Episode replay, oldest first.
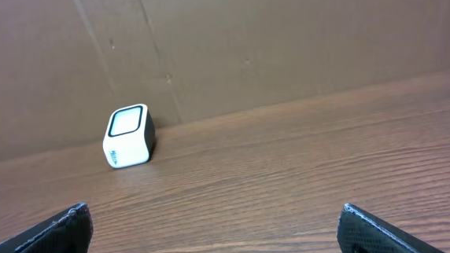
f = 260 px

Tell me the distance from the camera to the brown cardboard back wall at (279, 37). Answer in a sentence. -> Relative to the camera, the brown cardboard back wall at (279, 37) sits at a depth of 56.4 centimetres.
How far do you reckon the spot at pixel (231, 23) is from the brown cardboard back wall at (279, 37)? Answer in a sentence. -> As the crow flies, the spot at pixel (231, 23) to the brown cardboard back wall at (279, 37) is 11.0 centimetres.
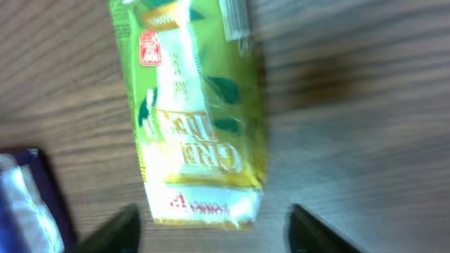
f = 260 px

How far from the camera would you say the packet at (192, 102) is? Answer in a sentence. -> The camera is separated from the packet at (192, 102) by 10.4 centimetres.
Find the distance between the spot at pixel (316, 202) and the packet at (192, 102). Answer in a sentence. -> Measured in 3D, the distance from the spot at pixel (316, 202) to the packet at (192, 102) is 9.9 centimetres.
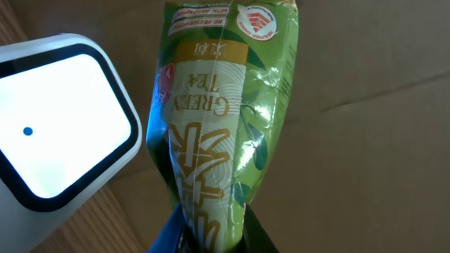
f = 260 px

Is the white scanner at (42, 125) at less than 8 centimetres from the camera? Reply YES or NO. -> NO
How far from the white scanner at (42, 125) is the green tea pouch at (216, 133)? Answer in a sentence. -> The actual distance between the green tea pouch at (216, 133) and the white scanner at (42, 125) is close to 9.6 centimetres.
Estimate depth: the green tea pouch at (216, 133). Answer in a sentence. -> The green tea pouch at (216, 133) appears at a camera distance of 8.0 centimetres.
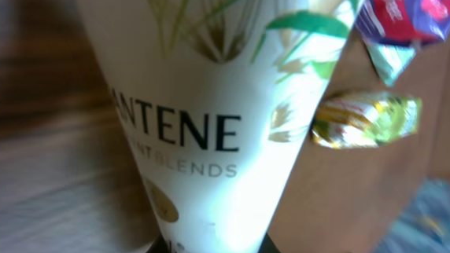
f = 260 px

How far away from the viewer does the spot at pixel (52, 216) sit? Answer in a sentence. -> The scene depth at the spot at pixel (52, 216) is 11.9 centimetres.
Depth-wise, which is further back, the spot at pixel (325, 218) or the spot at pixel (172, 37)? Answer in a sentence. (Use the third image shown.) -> Seen from the camera, of the spot at pixel (325, 218) and the spot at pixel (172, 37) the further one is the spot at pixel (325, 218).
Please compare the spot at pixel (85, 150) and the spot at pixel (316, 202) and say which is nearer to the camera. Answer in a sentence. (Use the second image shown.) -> In the comparison between the spot at pixel (85, 150) and the spot at pixel (316, 202), the closer to the camera is the spot at pixel (316, 202).
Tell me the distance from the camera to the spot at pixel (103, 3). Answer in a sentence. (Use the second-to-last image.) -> From the lens, the spot at pixel (103, 3) is about 22.9 centimetres away.
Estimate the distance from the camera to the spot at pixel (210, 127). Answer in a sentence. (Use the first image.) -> Seen from the camera, the spot at pixel (210, 127) lies at a depth of 59.8 centimetres.
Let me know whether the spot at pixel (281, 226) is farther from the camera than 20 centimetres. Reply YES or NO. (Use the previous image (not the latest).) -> YES
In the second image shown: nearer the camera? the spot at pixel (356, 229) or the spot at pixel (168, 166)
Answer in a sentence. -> Between the spot at pixel (356, 229) and the spot at pixel (168, 166), the one that comes first in depth is the spot at pixel (168, 166).
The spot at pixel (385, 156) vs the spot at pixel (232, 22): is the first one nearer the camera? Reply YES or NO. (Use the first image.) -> YES
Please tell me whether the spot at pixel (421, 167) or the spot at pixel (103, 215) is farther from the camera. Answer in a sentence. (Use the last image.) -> Out of the spot at pixel (421, 167) and the spot at pixel (103, 215), the one further from the camera is the spot at pixel (421, 167).
